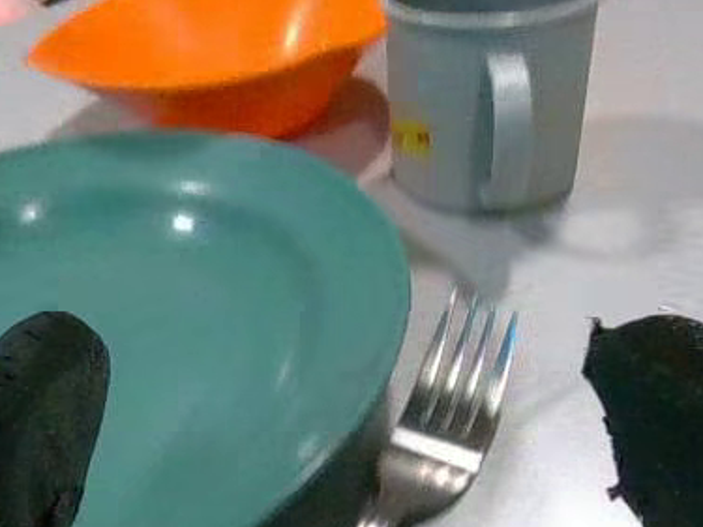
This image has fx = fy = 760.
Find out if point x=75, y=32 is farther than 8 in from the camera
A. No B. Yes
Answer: B.
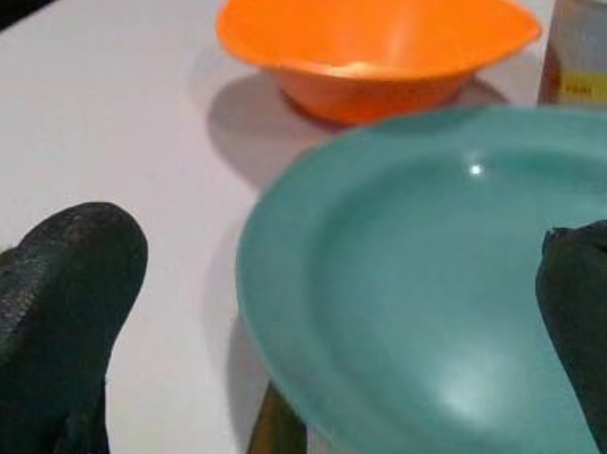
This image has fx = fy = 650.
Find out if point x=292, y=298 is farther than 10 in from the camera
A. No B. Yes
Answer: A.
